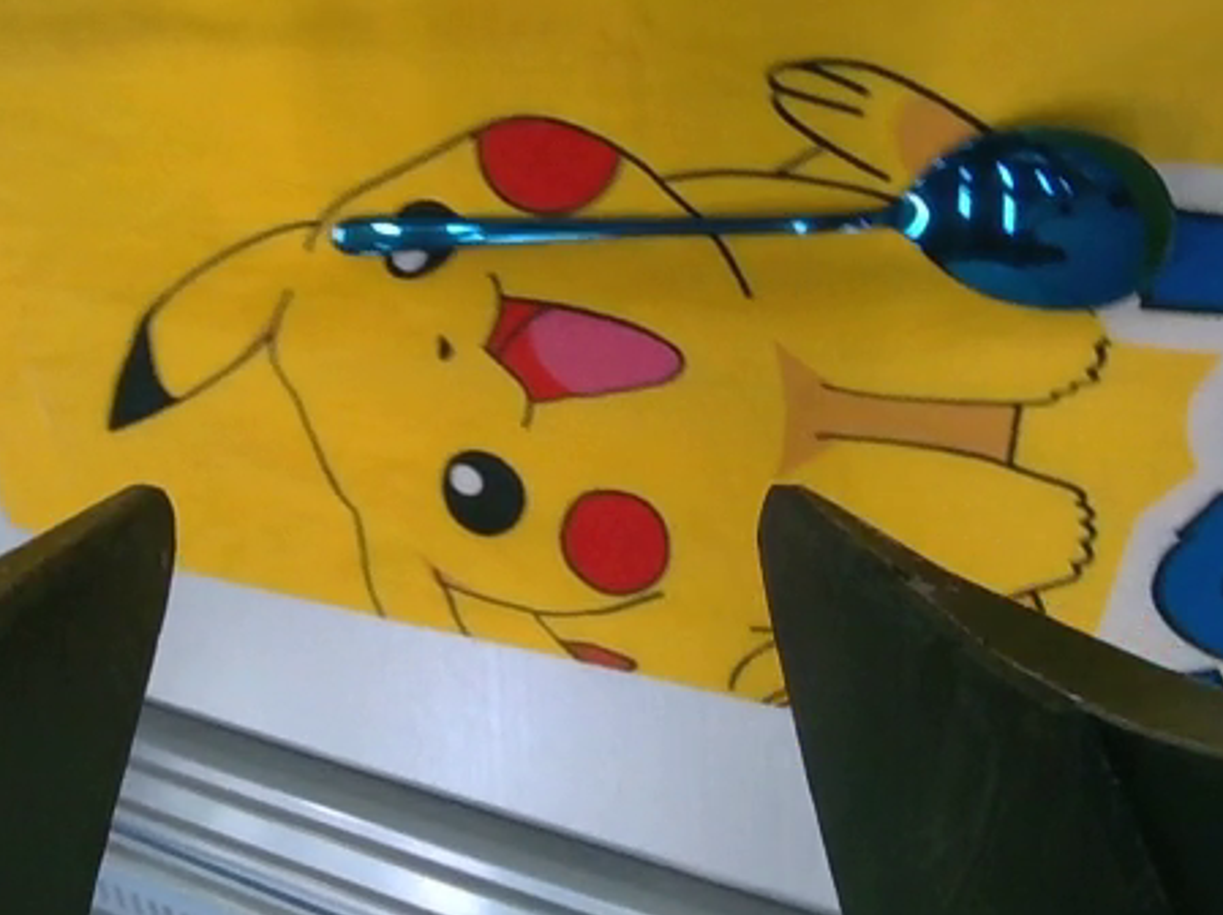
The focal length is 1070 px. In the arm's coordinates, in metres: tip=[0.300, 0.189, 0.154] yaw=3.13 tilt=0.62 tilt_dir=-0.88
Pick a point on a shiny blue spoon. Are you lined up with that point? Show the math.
Shiny blue spoon: pixel (1039, 219)
Going straight down, the gripper lands at: (705, 232)
Gap right in the image ≈ 0.072 m
Gap up in the image ≈ 0.017 m
Image right, in the arm's axes = (cos(yaw), sin(yaw)) = (cos(3.13), sin(3.13)) = (-1.000, 0.012)
Image up, in the arm's axes = (-sin(yaw), cos(yaw)) = (-0.012, -1.000)
Move = gap right × image right + gap up × image up = 0.072 × (-1.000, 0.012) + 0.017 × (-0.012, -1.000) = (-0.072, -0.016) m
New position = tip + move = (0.300, 0.189) + (-0.072, -0.016) = (0.228, 0.173) m
Length of the move = √((-0.072)² + (-0.016)²) = 0.074 m
Lined up (within 0.02 m)? 0.074 ≥ 0.02, so no
